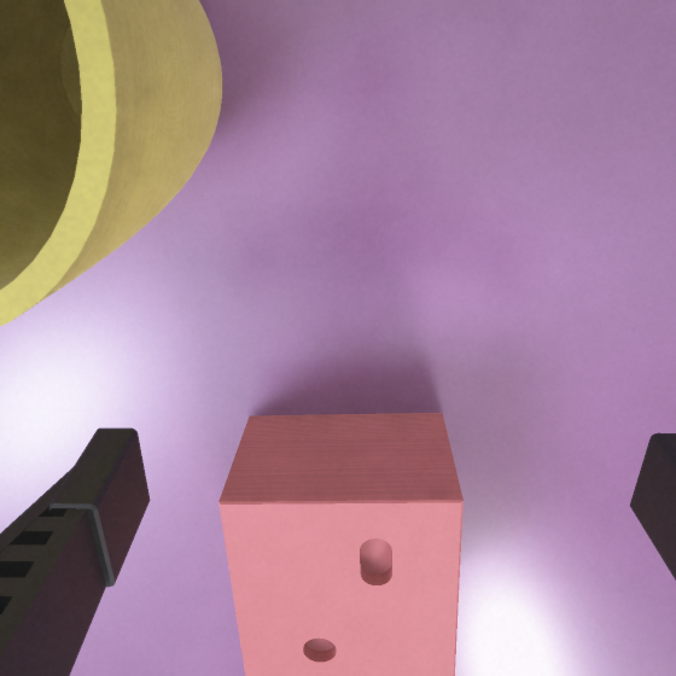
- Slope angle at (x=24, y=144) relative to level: 78°
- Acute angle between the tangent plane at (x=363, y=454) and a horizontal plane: 90°
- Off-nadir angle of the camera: 23°
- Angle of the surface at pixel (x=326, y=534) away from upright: 90°
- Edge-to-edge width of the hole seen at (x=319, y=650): 1cm
